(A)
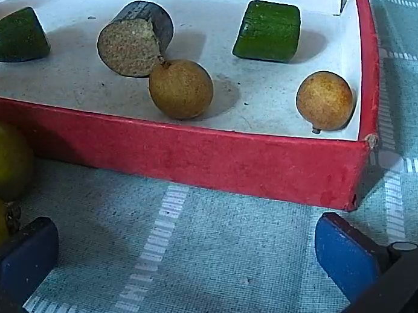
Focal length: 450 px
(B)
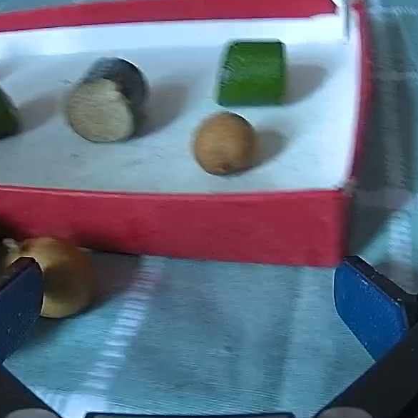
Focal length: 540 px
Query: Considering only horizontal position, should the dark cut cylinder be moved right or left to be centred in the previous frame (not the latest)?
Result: right
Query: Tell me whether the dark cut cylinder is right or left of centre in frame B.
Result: left
